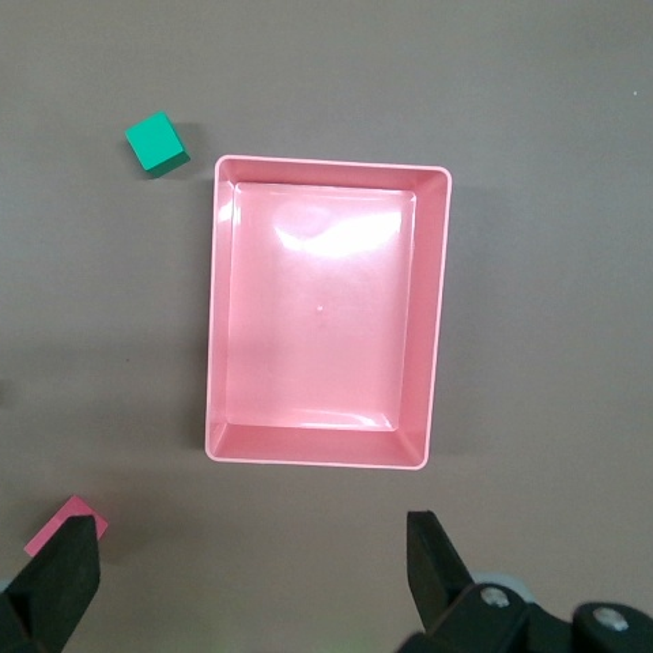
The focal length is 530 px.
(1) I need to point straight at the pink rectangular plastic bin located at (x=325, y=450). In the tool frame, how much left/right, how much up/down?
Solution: right by 5.9 centimetres, down by 12.9 centimetres
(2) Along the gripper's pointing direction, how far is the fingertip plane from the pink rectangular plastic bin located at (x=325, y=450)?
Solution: 42.4 centimetres
